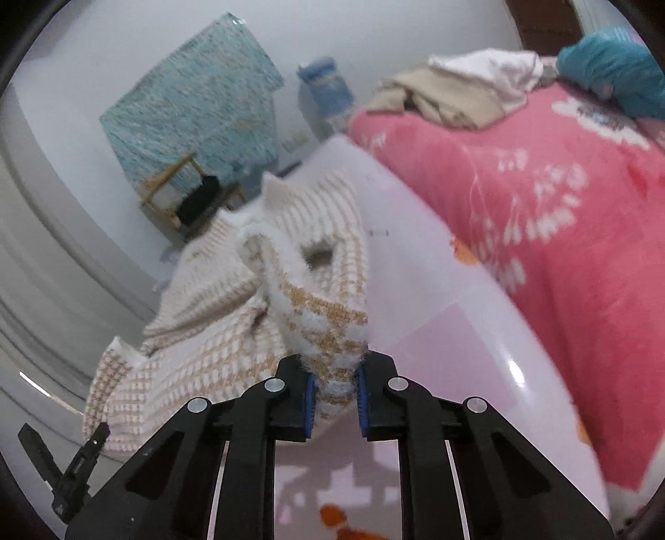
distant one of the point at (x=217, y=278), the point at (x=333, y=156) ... point at (x=333, y=156)
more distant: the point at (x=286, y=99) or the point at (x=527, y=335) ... point at (x=286, y=99)
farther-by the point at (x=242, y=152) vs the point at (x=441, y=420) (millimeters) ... 1525
